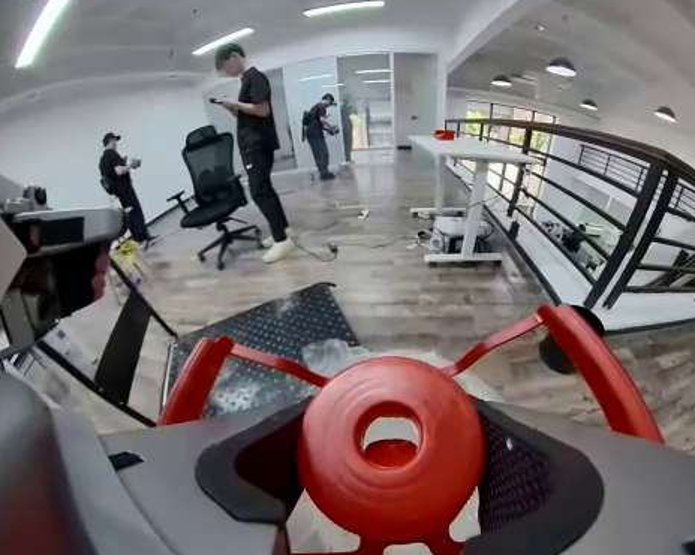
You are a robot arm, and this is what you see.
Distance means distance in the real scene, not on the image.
As the crow flies, pixel 309,118 to pixel 325,290 is 3.52 m.
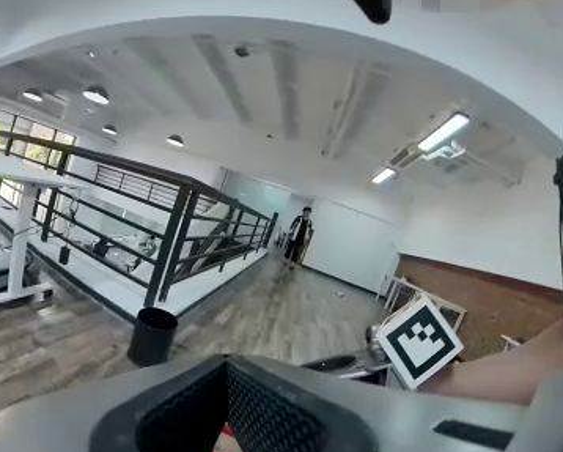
As the crow flies, pixel 290,95 to pixel 230,273 is 3.74 m.
